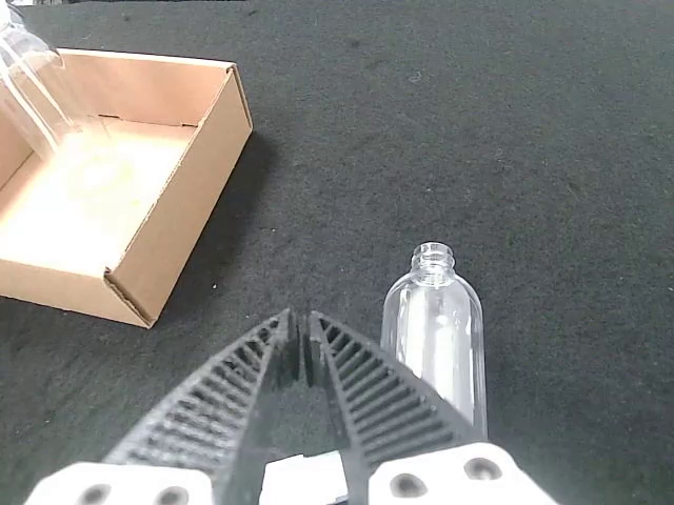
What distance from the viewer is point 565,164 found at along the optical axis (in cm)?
27.2

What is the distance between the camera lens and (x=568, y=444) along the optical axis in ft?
0.633

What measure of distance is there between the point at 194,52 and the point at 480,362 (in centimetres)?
31.7

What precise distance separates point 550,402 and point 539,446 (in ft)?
0.063

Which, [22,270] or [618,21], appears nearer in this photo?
[22,270]

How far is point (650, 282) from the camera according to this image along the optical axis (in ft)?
0.743

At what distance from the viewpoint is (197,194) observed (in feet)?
0.890

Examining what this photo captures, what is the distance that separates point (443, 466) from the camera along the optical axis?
0.078 m

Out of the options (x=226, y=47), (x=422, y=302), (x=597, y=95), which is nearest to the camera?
(x=422, y=302)

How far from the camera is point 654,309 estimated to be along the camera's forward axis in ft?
0.718

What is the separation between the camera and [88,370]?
0.779ft

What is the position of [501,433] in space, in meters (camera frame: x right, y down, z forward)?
(0.071, 0.077, 0.198)

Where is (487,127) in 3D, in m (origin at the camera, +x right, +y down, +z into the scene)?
(0.096, -0.074, 0.296)

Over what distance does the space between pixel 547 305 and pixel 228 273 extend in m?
0.163

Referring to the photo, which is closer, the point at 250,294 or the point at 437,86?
the point at 250,294

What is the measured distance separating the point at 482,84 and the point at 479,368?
0.203m

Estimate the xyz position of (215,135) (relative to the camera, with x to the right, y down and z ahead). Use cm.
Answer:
(-6.8, -6.6, 28.0)

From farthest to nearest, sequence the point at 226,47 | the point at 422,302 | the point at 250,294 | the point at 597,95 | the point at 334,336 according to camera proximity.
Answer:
the point at 226,47 > the point at 597,95 > the point at 250,294 > the point at 422,302 > the point at 334,336

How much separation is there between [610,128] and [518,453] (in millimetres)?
198

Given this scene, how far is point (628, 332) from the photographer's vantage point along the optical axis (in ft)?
0.704

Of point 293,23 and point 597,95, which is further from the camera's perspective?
point 293,23

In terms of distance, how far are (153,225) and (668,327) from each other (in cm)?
24.3

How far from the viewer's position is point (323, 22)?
37.8 centimetres
